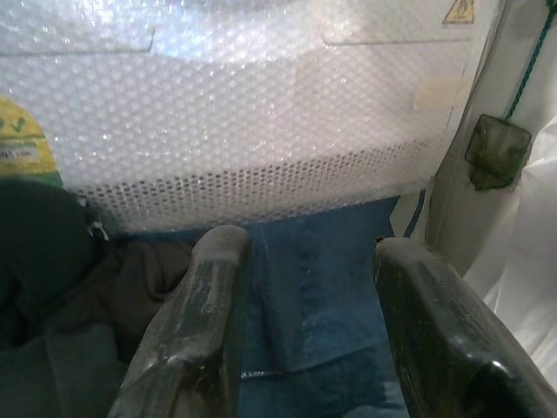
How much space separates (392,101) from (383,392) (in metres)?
0.411

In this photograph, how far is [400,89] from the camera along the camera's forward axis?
37.2 cm

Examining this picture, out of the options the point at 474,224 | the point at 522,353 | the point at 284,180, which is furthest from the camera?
the point at 474,224

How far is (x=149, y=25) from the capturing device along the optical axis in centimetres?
26.5

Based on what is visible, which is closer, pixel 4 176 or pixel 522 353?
pixel 522 353

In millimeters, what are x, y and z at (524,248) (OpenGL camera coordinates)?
(312, -51, -447)

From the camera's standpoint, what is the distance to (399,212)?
493mm

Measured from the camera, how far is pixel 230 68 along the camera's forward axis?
29.6cm

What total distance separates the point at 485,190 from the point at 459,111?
21.6 centimetres

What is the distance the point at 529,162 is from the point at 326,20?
379mm

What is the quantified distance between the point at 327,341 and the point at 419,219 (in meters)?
0.218

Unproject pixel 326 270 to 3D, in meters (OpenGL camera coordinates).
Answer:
(0.059, -0.079, -0.454)

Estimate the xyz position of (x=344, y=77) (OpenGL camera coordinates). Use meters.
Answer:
(0.061, 0.127, -0.338)

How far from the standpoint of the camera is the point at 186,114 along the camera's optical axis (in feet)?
0.993

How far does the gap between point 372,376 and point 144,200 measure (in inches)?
15.87

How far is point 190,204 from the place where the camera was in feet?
1.174

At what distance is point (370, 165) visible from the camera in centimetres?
41.7

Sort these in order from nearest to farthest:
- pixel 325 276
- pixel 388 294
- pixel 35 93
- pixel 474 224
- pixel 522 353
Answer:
1. pixel 522 353
2. pixel 388 294
3. pixel 35 93
4. pixel 325 276
5. pixel 474 224

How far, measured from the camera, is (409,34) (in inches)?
13.29

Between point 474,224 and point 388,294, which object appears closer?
point 388,294

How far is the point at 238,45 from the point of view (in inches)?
11.43

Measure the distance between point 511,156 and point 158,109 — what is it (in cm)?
50.3

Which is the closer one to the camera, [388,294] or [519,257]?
[388,294]
